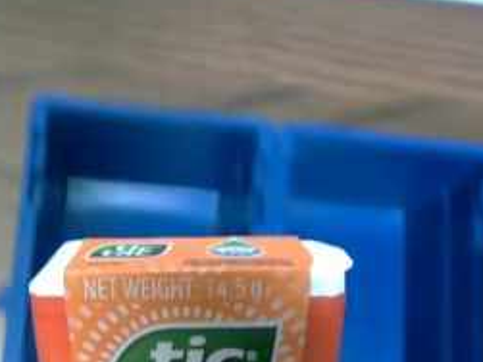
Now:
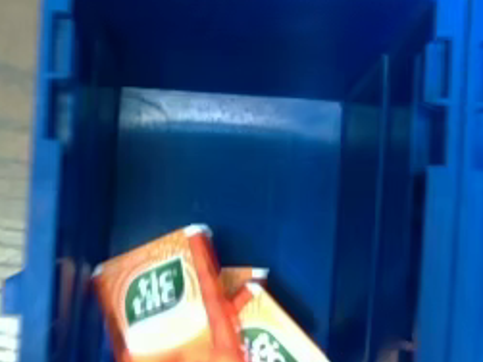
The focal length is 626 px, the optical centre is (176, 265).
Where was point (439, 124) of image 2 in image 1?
[257, 202]
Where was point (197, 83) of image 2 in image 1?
[119, 178]
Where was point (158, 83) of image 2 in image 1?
[96, 175]
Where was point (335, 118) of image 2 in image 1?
[211, 204]
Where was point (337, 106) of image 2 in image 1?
[212, 196]
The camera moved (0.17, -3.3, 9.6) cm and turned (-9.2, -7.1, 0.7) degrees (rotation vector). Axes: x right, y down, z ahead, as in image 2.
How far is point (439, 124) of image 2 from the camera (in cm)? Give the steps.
Same point in image 1: (257, 202)
Lens distortion: small
With the camera's turn undone = (257, 202) rotated by (9.2, 7.1, -0.7) degrees = (340, 93)
Parallax in x = 340 - 439 = -99 px
Pixels from centre = 340 - 176 = 164 px
Depth = (focal length × move right - pixels from centre × move ahead) / parallax = (626 × 0.17 - 164 × 9.6) / (-99) = (106.42 - 1574.4) / (-99) = -1467.98 / (-99) = 14.8 cm
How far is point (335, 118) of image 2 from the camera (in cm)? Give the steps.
Same point in image 1: (211, 204)
Lens distortion: small
With the camera's turn undone = (211, 204) rotated by (9.2, 7.1, -0.7) degrees = (291, 97)
Parallax in x = 291 - 335 = -44 px
Pixels from centre = 291 - 176 = 115 px
Depth = (focal length × move right - pixels from centre × move ahead) / parallax = (626 × 0.17 - 115 × 9.6) / (-44) = (106.42 - 1104) / (-44) = -997.58 / (-44) = 22.7 cm
